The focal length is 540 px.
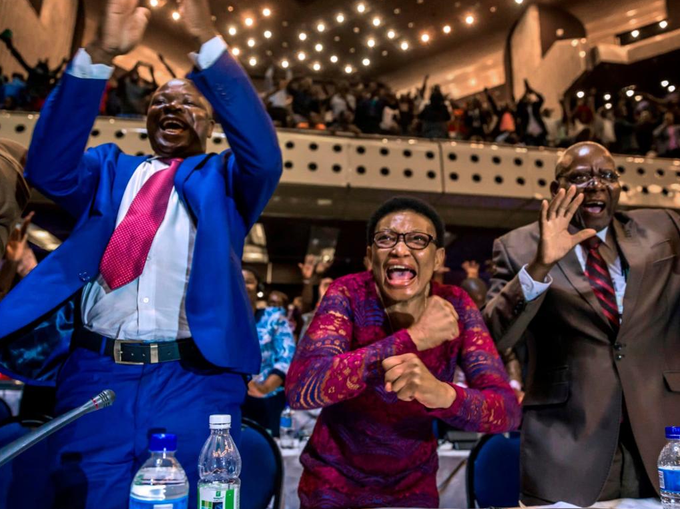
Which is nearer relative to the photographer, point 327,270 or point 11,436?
point 11,436

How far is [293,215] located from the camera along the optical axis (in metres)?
7.87

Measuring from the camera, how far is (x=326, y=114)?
336 inches

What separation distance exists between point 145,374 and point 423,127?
24.6ft

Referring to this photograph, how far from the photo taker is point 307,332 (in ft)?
5.03

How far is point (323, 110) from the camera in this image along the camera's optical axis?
28.1 ft

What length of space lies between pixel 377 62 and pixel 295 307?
9502 millimetres

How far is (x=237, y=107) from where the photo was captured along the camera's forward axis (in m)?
1.36

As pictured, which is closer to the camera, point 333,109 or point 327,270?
point 333,109

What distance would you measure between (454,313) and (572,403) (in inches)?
23.9

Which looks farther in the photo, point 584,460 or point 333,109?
point 333,109

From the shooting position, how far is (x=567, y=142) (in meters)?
8.51

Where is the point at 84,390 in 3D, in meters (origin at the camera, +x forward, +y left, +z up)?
(1.34, 0.63, -0.33)

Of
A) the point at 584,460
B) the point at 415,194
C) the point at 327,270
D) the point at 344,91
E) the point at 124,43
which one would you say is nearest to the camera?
the point at 124,43

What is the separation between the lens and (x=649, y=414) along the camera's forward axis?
1.63 meters

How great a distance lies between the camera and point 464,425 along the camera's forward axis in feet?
4.46

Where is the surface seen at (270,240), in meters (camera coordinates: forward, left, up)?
(11.24, 1.44, 0.28)

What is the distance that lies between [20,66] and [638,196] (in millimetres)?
10920

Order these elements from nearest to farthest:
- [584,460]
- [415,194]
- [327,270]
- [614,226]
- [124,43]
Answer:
[124,43] < [584,460] < [614,226] < [415,194] < [327,270]

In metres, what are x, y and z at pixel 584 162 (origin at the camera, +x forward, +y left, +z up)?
(1.93, -0.88, 0.33)

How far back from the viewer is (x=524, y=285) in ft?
5.65

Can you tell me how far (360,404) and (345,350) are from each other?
175 mm

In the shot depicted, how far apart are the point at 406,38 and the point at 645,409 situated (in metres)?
13.4
